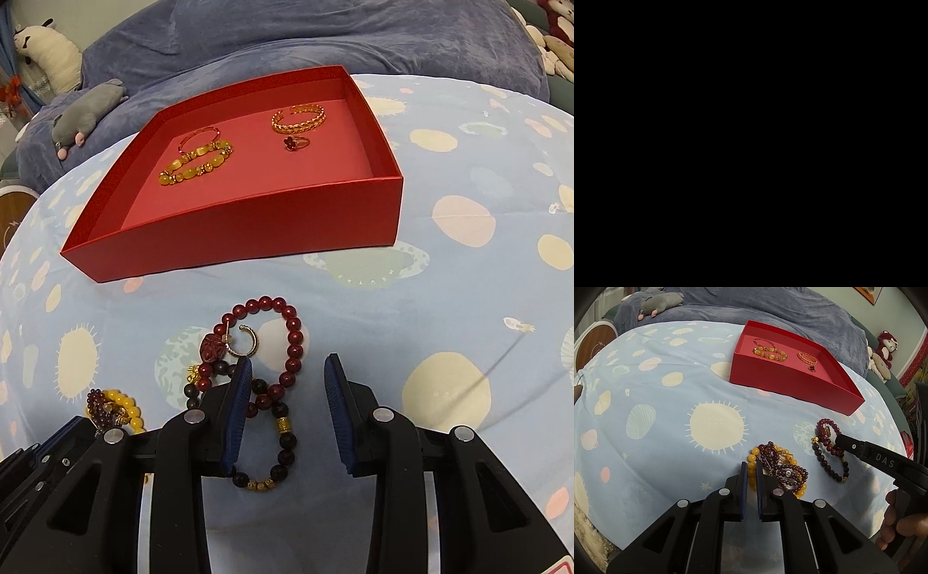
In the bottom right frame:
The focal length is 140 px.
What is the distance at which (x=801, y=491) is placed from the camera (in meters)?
0.12

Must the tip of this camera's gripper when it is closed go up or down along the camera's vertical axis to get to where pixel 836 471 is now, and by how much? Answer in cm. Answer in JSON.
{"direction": "down", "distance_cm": 2.0}

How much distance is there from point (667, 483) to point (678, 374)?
155 mm

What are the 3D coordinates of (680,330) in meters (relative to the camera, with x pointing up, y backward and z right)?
(0.285, -0.271, -0.201)

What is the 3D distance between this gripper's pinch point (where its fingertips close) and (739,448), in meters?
0.02

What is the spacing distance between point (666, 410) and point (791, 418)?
6.22 inches

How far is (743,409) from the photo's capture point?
0.16 metres

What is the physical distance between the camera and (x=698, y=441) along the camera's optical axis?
0.13 m

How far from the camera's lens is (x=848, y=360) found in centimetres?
79.8

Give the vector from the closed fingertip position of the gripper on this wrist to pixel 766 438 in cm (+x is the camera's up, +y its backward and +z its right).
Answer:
(2.6, -2.0, 1.8)

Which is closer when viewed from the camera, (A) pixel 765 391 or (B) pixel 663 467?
(B) pixel 663 467

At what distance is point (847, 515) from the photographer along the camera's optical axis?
11.6cm

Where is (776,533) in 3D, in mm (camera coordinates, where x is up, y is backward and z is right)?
(-95, -97, 23)

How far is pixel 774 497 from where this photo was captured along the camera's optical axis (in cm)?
7.3

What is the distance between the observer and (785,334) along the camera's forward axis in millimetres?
300

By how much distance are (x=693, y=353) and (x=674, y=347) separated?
2.45 inches

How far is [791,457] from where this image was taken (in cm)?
13.8

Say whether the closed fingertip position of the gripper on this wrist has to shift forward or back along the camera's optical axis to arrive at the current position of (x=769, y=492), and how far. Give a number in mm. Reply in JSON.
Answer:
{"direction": "back", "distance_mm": 49}

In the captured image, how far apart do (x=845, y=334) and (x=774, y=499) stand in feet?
4.95

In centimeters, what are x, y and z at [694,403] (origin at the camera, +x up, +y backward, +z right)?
(3.2, -15.1, -6.8)

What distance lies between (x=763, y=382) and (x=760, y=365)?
2.8 centimetres

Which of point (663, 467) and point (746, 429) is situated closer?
point (663, 467)

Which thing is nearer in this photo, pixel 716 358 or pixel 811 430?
pixel 811 430

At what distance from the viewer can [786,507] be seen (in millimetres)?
63

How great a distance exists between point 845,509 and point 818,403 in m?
0.17

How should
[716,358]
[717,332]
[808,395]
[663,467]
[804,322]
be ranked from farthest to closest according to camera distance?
[804,322], [717,332], [716,358], [808,395], [663,467]

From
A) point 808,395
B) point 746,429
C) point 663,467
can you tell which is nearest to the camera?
point 663,467
